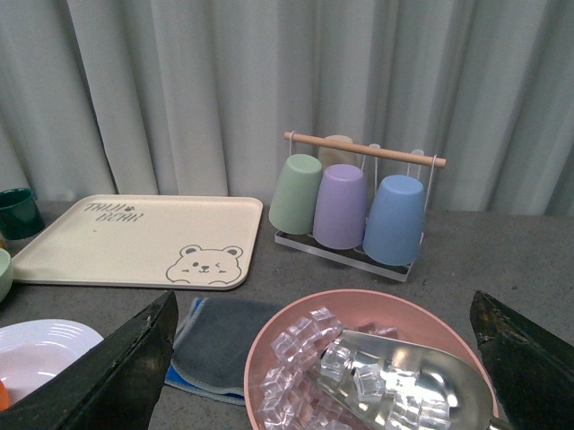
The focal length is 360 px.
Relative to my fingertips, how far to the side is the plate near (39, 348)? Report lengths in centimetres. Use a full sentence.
Relative to the jaws, the side-to-side position of the plate near (39, 348) is 29.6 centimetres to the left.
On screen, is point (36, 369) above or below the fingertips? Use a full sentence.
In the image, point (36, 369) is below the fingertips.
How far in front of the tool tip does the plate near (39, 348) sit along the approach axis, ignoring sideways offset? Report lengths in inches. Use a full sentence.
The along-axis distance from the fingertips to the plate near (39, 348) works out to 8.0 inches.
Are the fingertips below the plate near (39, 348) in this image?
No.
